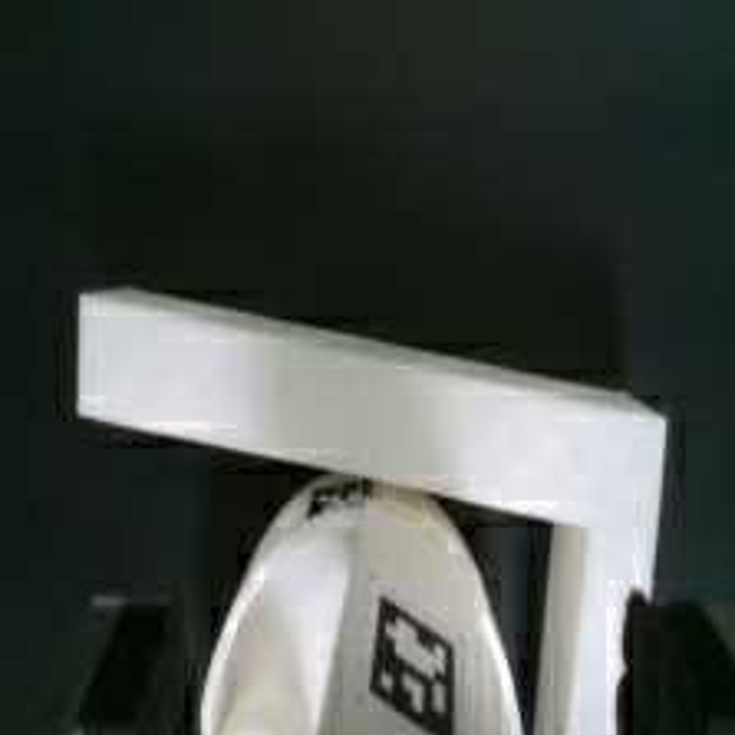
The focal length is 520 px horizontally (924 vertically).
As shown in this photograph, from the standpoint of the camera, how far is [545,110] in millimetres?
173

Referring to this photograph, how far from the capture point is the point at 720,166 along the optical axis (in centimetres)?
17.1

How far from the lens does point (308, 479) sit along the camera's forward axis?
0.18 meters

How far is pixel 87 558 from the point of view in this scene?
19.1 cm

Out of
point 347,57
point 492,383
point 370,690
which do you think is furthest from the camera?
point 347,57

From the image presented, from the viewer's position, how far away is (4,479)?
0.19 metres

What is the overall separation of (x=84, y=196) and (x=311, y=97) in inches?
3.21

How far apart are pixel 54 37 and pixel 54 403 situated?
0.07 metres

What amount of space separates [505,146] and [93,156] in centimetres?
14.1

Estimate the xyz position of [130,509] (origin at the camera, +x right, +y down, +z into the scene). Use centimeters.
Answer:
(-8.5, 2.9, 18.9)

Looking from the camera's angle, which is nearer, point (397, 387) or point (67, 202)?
point (397, 387)

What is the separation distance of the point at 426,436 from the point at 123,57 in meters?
0.12

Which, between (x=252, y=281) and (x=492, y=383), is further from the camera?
(x=252, y=281)

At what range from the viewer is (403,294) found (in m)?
0.18

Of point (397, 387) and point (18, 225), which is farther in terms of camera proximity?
point (18, 225)

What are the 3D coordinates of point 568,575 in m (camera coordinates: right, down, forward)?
(0.065, 0.038, 0.168)

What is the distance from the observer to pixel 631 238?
0.17 m

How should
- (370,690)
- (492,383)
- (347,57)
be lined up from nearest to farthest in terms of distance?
1. (370,690)
2. (492,383)
3. (347,57)

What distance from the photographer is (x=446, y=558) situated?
152 millimetres

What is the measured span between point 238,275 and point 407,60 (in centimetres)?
7.1

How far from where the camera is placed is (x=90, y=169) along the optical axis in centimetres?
18.2

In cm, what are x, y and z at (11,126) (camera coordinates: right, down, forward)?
(-12.3, -4.7, 18.2)

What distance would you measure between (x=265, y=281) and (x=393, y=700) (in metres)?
0.10
